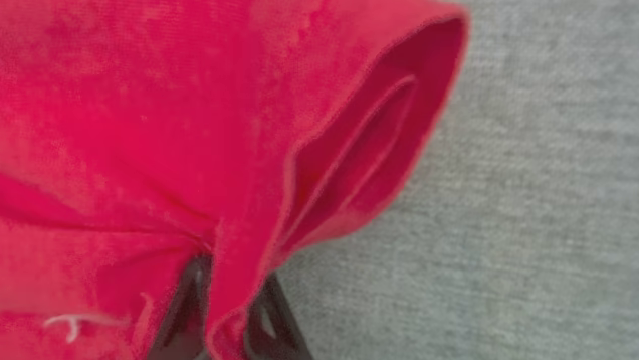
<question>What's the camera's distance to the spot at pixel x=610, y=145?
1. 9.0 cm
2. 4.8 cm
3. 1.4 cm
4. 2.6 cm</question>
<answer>1</answer>
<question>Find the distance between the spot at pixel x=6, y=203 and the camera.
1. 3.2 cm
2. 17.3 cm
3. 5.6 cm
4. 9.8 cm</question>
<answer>4</answer>
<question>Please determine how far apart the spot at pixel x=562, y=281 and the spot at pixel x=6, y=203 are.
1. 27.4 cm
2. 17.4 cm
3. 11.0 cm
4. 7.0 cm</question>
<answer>3</answer>
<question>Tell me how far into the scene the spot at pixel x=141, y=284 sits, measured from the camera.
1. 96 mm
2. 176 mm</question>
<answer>1</answer>
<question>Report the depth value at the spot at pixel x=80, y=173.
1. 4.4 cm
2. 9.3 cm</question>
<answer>2</answer>
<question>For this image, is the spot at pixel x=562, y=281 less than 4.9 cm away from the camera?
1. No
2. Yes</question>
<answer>1</answer>
